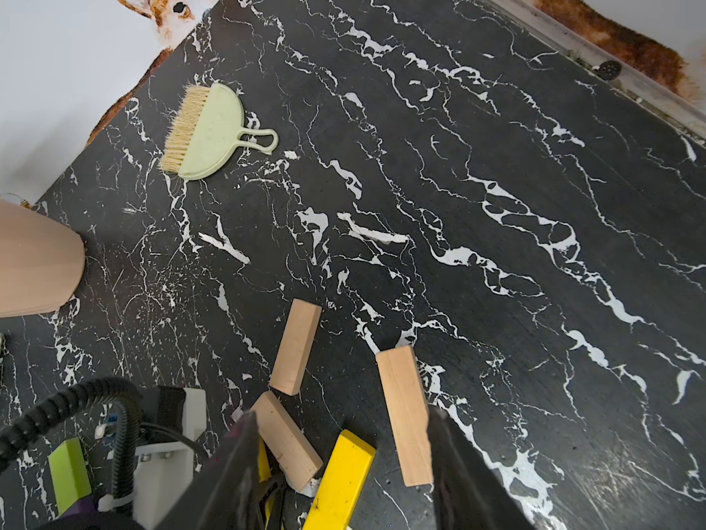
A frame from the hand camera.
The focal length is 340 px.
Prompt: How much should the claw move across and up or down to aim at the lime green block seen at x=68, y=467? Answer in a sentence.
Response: For a straight-on approach to the lime green block seen at x=68, y=467, shift the end effector 0.297 m to the left and 0.276 m down.

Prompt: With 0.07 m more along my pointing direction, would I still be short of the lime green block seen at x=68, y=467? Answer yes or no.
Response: yes

